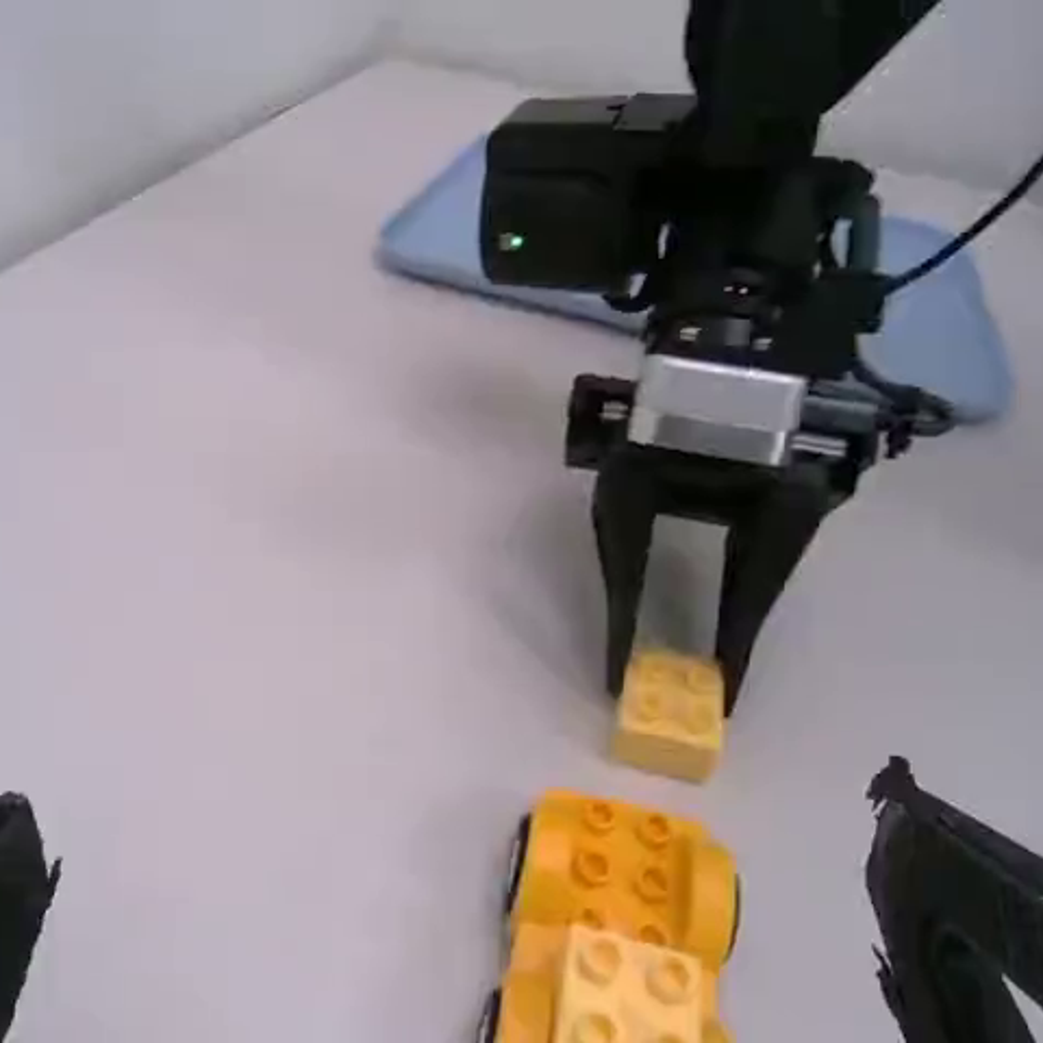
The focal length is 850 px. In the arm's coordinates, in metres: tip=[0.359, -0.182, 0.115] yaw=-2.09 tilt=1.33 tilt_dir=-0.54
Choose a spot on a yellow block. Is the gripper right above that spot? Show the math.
Yellow block: at (670, 718)
Where the gripper would land: below the picture
Gap right in the picture ≈ 0.078 m
Gap up in the picture ≈ 0.123 m
Picture right, in the arm's axes = (cos(yaw), sin(yaw)) = (cos(-2.09), sin(-2.09)) = (-0.496, -0.868)
Picture up, in the arm's axes = (-sin(yaw), cos(yaw)) = (0.868, -0.496)
Move = gap right × picture right + gap up × picture up = 0.078 × (-0.496, -0.868) + 0.123 × (0.868, -0.496) = (0.068, -0.129) m
Target = tip + move = (0.359, -0.182) + (0.068, -0.129) = (0.427, -0.311) m
Length of the move = √(0.068² + (-0.129)²) = 0.146 m
Lined up (within 0.02 m)? 0.146 ≥ 0.02, so no
